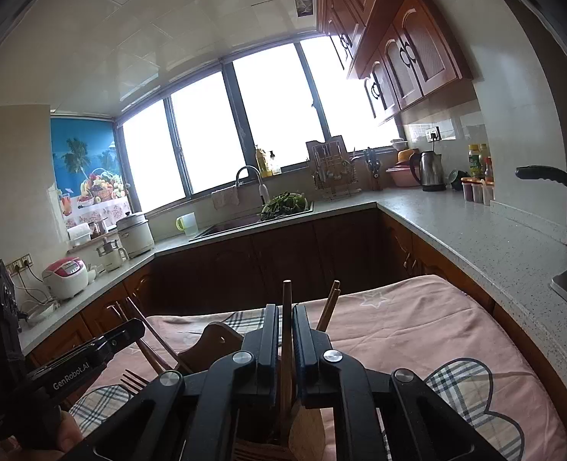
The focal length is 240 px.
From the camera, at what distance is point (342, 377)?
6.2 centimetres

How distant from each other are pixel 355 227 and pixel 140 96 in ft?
7.886

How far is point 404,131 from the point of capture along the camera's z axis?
65.92 inches

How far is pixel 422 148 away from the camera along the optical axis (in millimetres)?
1444

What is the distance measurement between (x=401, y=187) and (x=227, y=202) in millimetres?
1297

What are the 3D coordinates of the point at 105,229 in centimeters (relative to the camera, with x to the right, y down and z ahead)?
(-151.2, -4.2, 158.4)

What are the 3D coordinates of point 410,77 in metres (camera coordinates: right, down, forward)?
(0.577, -0.717, 0.796)

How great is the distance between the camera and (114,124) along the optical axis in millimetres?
1909

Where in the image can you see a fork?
[132, 382]

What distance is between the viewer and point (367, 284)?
4.198 feet

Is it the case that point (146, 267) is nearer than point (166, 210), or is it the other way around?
point (146, 267)

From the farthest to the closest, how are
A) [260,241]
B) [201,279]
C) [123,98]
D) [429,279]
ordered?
1. [123,98]
2. [201,279]
3. [260,241]
4. [429,279]

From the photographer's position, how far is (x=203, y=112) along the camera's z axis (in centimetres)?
190.7

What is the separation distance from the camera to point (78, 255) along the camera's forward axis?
121.6 cm

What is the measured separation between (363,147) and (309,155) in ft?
1.740

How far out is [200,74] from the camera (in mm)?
1766

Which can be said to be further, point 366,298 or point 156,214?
point 156,214

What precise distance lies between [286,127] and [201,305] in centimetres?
153.9
